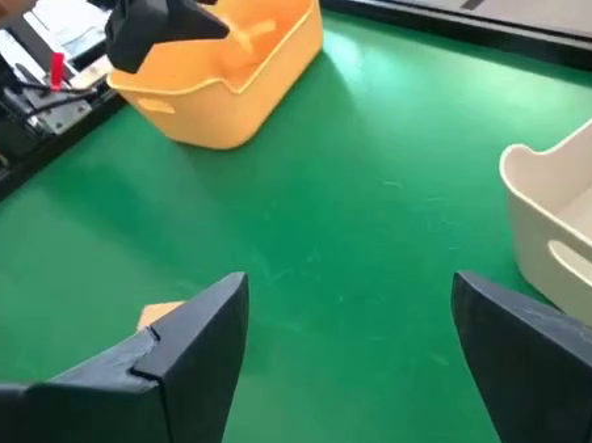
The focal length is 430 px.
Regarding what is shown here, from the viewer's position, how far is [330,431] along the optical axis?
222 millimetres

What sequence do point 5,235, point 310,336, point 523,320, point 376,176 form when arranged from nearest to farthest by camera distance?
point 523,320 → point 310,336 → point 376,176 → point 5,235

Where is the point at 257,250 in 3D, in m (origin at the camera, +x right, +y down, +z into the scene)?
(-0.027, 0.021, 0.314)

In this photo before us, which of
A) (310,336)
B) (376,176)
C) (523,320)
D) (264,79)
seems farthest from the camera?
(264,79)

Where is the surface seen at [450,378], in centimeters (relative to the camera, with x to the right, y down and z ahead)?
(8.0, 8.1, 21.5)

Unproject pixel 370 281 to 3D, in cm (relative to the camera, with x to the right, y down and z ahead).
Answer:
(4.7, 3.7, 26.5)

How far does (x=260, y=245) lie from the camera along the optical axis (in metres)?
0.317

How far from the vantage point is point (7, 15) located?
3.974ft

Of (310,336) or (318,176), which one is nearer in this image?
(310,336)

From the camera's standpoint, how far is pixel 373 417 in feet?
0.715

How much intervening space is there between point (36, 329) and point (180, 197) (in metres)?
0.155

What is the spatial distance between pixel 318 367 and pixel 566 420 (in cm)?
19.2

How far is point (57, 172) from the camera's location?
0.493 meters

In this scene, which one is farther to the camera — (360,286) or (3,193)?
(3,193)

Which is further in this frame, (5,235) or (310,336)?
(5,235)

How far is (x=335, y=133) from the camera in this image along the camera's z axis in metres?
0.362

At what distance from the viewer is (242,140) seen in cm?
38.6

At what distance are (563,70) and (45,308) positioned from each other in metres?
0.455

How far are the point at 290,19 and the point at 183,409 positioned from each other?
44.5cm

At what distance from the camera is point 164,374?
0.205 ft

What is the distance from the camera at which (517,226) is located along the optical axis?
194 millimetres

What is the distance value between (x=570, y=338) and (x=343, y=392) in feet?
0.597

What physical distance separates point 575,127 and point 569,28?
0.095 meters
